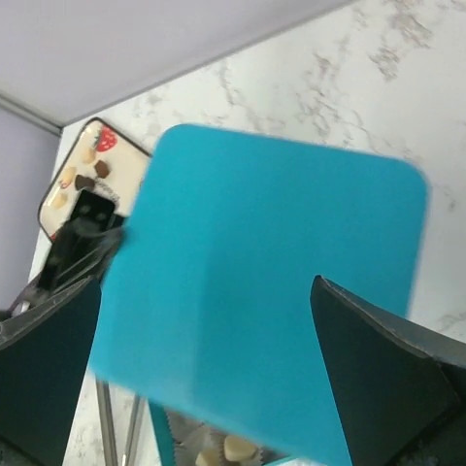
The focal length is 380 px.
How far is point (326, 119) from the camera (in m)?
0.476
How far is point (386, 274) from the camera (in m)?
0.204
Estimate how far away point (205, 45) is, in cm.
61.9
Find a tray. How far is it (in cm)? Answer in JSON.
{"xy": [89, 175], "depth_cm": 77.2}
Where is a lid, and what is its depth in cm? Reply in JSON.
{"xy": [269, 272], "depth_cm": 22.1}
